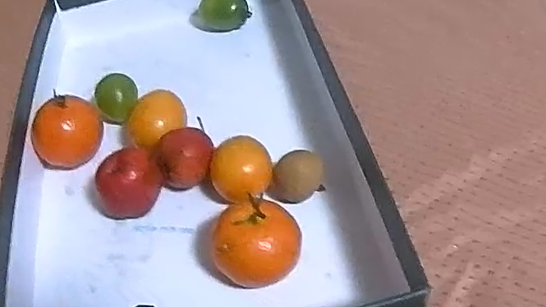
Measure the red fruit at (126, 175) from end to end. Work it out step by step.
True span ≈ 3.4 cm
Edges: (118, 150), (139, 217)
Apparent span = √((139 - 118)² + (217 - 150)²) = 70 px
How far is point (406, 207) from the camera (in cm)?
30.4
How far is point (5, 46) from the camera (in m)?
0.416
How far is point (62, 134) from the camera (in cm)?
29.7
